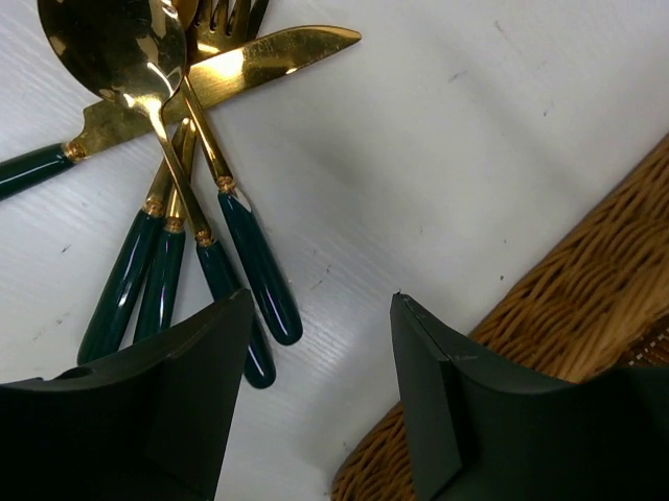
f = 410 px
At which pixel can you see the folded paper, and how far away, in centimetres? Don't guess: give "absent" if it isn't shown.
absent

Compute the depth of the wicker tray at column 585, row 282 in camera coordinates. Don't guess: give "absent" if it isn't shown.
19.3 cm

